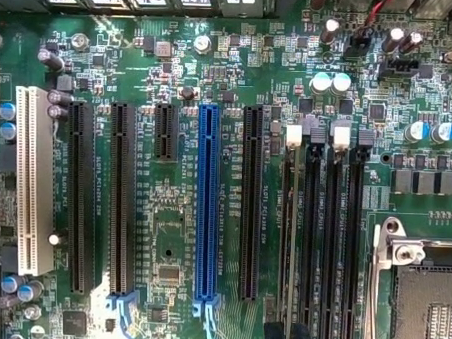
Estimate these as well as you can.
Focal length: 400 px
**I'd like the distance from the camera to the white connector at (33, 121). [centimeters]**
17.2 cm

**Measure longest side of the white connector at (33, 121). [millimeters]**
83 mm

